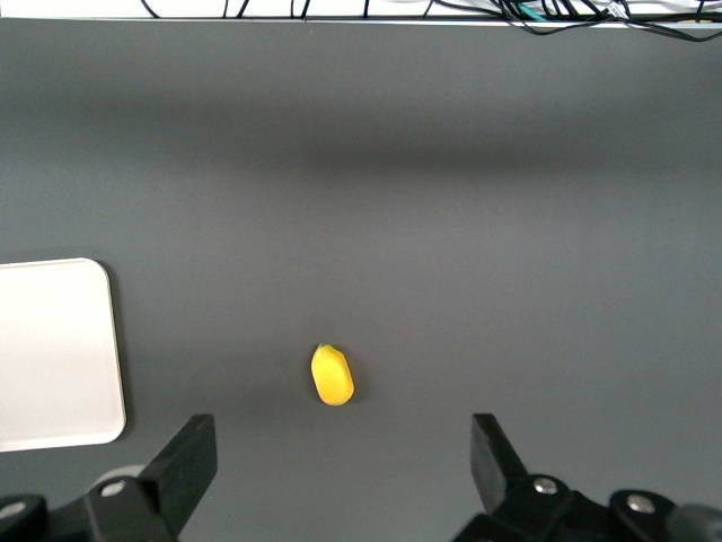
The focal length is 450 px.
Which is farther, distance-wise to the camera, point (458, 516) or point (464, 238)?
point (458, 516)

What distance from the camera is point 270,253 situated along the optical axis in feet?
1.965

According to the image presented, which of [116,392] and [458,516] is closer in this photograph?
[116,392]

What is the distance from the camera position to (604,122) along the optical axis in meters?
0.583

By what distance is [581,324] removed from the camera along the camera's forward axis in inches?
23.93

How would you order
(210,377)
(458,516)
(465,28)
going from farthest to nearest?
(458,516) → (210,377) → (465,28)

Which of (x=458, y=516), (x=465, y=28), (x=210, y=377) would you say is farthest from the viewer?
(x=458, y=516)

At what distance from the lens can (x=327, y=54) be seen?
57.8cm

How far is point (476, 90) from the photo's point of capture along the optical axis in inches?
22.79

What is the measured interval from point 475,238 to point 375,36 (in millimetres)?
291

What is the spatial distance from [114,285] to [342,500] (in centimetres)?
43.5

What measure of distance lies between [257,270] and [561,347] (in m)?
0.424

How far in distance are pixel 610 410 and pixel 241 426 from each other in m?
0.512

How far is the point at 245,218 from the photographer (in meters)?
0.594

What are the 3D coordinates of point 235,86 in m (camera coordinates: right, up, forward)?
(-0.171, 0.234, 0.580)

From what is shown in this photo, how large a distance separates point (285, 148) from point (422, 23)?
0.236m

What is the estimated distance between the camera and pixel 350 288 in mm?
604

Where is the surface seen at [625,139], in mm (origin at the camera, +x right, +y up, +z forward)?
(335, 167, 586)

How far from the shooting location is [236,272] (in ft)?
1.976

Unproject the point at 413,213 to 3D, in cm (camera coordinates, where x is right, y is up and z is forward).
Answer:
(6.0, 7.1, 59.3)

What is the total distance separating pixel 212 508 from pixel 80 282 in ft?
1.212

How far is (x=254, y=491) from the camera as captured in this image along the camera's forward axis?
2.096 ft
